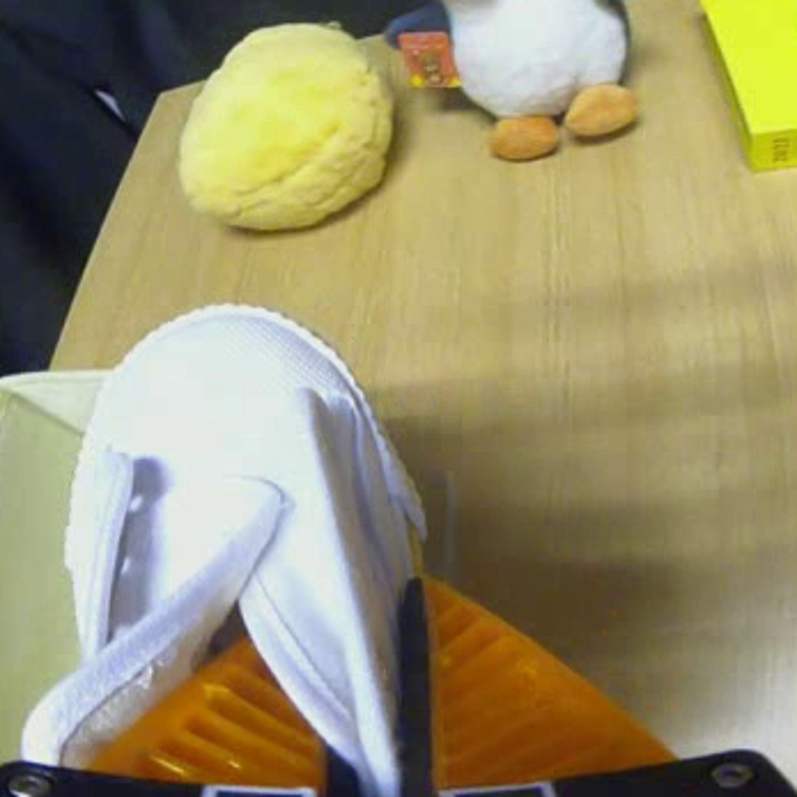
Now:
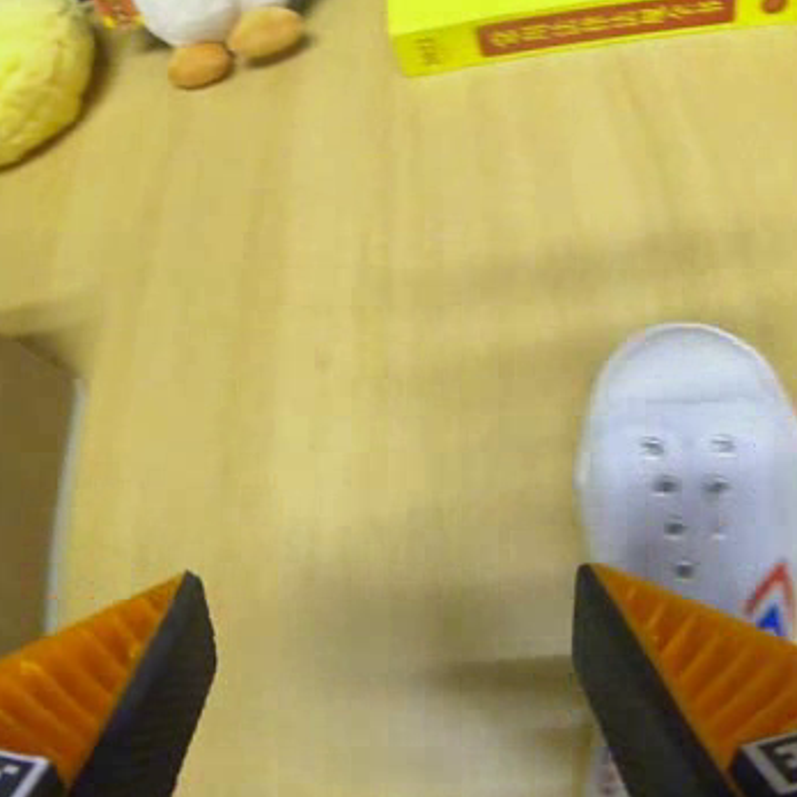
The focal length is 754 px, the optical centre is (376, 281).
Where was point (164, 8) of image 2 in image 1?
[500, 77]
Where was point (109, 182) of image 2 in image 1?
[442, 257]
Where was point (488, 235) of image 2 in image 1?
out of view
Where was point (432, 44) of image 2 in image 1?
[787, 143]
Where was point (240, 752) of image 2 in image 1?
out of view
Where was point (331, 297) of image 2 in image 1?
[723, 398]
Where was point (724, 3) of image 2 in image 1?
out of view
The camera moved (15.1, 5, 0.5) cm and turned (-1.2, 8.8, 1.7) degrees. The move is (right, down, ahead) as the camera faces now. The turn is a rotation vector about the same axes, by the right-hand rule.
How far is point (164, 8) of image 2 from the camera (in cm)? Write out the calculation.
Same point in image 1: (500, 77)
Lens distortion: too large to triangulate
Estimated depth: about 47.9 cm
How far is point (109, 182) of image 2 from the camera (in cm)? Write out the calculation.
Same point in image 1: (442, 257)
Lens distortion: too large to triangulate
Estimated depth: about 49.6 cm
